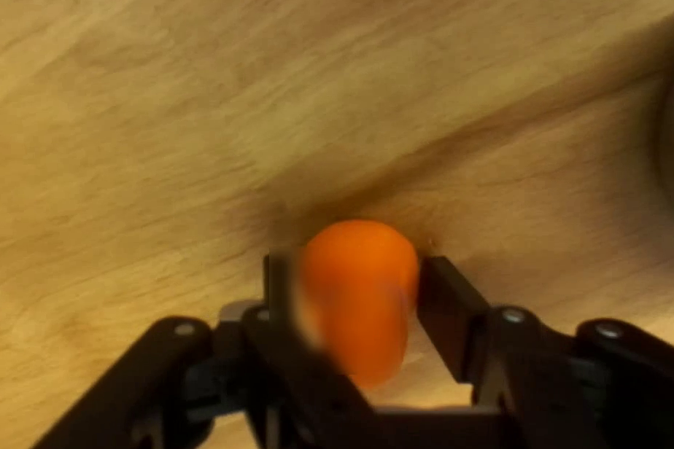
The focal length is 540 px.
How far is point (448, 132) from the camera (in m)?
0.151
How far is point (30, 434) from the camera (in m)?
0.248
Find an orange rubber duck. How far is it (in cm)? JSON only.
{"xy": [362, 297], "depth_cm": 14.6}
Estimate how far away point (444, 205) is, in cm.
16.3
